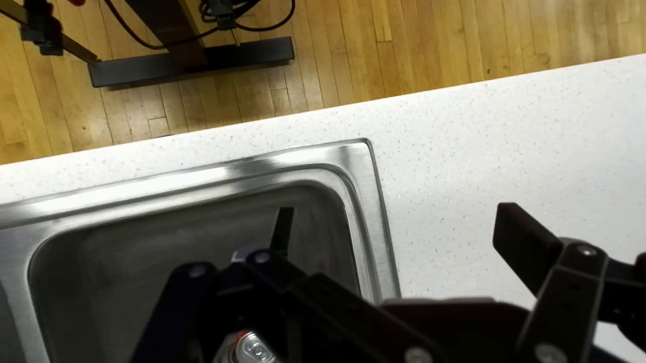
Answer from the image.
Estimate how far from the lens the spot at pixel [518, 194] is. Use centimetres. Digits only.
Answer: 52
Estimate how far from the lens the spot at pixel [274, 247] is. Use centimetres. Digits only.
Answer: 13
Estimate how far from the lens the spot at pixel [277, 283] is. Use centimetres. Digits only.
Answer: 10
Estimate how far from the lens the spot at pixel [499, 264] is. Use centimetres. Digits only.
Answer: 52
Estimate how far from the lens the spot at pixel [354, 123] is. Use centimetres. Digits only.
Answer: 46
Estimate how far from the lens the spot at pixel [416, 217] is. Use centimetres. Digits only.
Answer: 49
